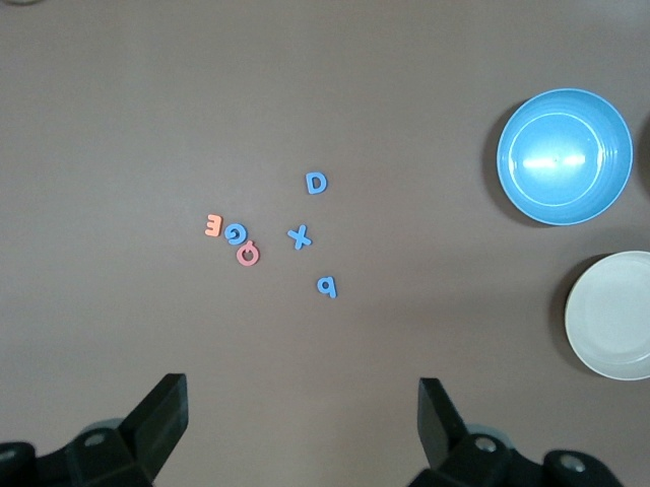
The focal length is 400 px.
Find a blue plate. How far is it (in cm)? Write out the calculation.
Location: (565, 144)
Edge pixels: (564, 88), (564, 224)
Size in the image = 224 - 88 = 136 px
True size: about 19.8 cm
Distance = focal length * true size / size in the image = 400 * 19.8 / 136 = 58.2 cm
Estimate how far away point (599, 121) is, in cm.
57.7
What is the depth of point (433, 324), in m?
0.614
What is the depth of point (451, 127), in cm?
59.4
